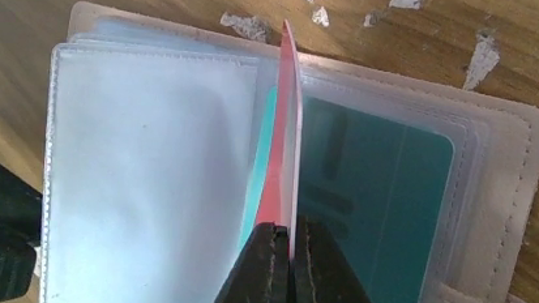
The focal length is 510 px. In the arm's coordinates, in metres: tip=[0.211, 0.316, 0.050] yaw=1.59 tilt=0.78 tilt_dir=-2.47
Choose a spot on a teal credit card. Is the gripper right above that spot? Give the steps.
Teal credit card: pixel (372, 173)
Spot straight below the gripper: (370, 224)
Error right in the image ≈ 0.001 m
Error up in the image ≈ 0.013 m
Image right, in the arm's axes = (cos(yaw), sin(yaw)) = (cos(1.59), sin(1.59)) = (-0.019, 1.000)
Image up, in the arm's axes = (-sin(yaw), cos(yaw)) = (-1.000, -0.019)
Move = error right · image right + error up · image up = 0.001 · (-0.019, 1.000) + 0.013 · (-1.000, -0.019) = (-0.013, 0.001) m
Target = tip + move = (0.211, 0.316) + (-0.013, 0.001) = (0.198, 0.317) m
Distance to move = √((-0.013)² + 0.001²) = 0.013 m
Lined up (within 0.02 m)? 0.013 < 0.02, so yes
